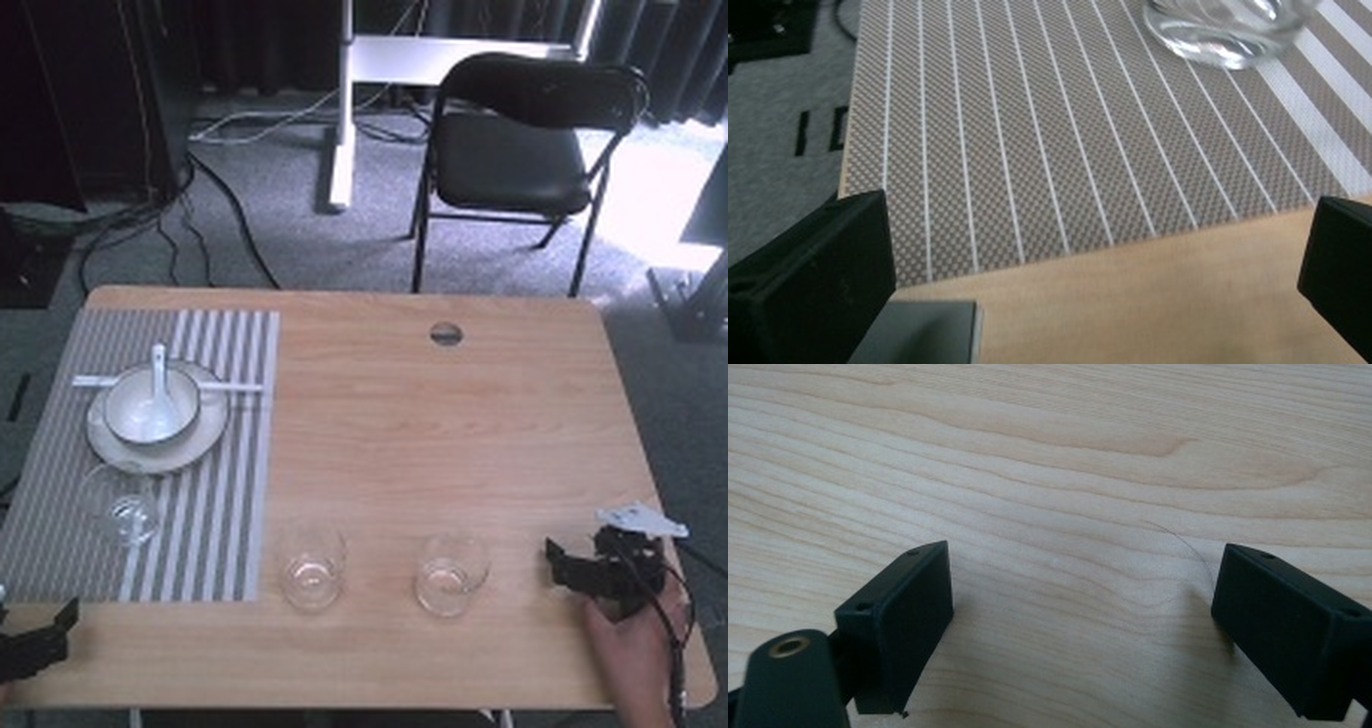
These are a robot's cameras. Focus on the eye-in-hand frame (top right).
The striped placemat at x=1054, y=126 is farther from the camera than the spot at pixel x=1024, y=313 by 4 cm.
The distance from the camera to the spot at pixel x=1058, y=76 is 16 cm.
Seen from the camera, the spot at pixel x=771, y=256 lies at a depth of 6 cm.
